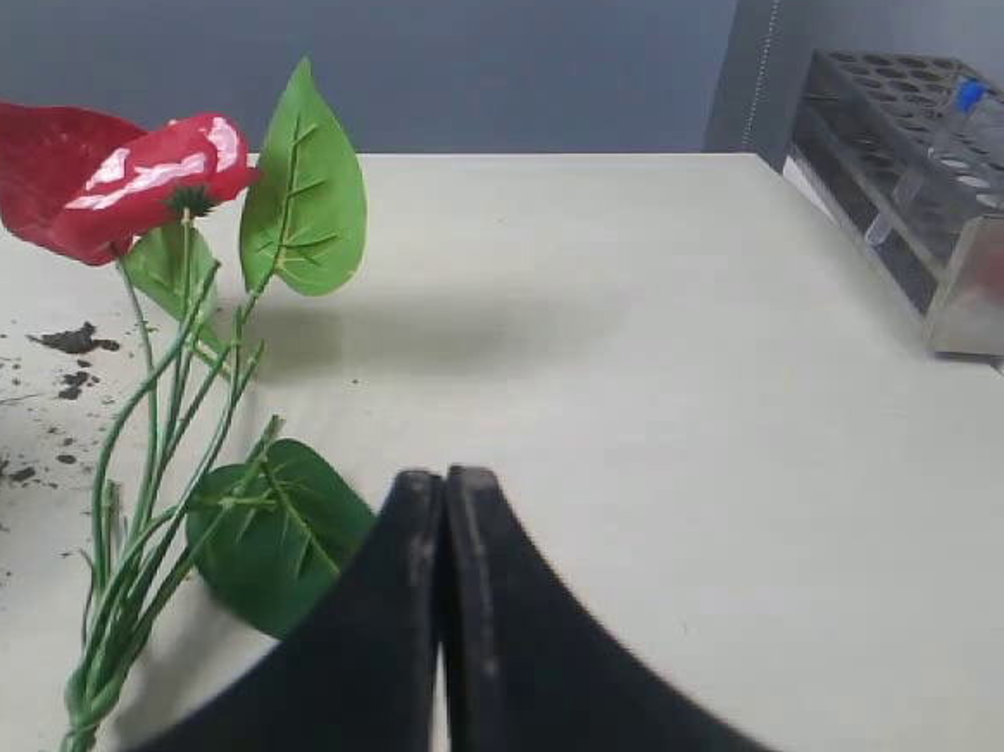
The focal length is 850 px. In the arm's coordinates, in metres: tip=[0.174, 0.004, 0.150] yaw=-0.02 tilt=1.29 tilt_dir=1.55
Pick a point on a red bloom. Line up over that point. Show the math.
Red bloom: pixel (81, 181)
Where the gripper would land: below the picture
Error right in the picture ≈ -0.176 m
Error up in the picture ≈ 0.301 m
Picture right, in the arm's axes = (cos(yaw), sin(yaw)) = (cos(-0.02), sin(-0.02)) = (1.000, -0.020)
Picture up, in the arm's axes = (-sin(yaw), cos(yaw)) = (0.020, 1.000)
Move = error right * picture right + error up * picture up = -0.176 * (1.000, -0.020) + 0.301 * (0.020, 1.000) = (-0.170, 0.305) m
Goal = tip + move = (0.174, 0.004) + (-0.170, 0.305) = (0.004, 0.309) m
Length of the move = sqrt((-0.170)^2 + 0.305^2) = 0.349 m
Lined up before moving (within 0.02 m)? 0.349 >= 0.02, so no
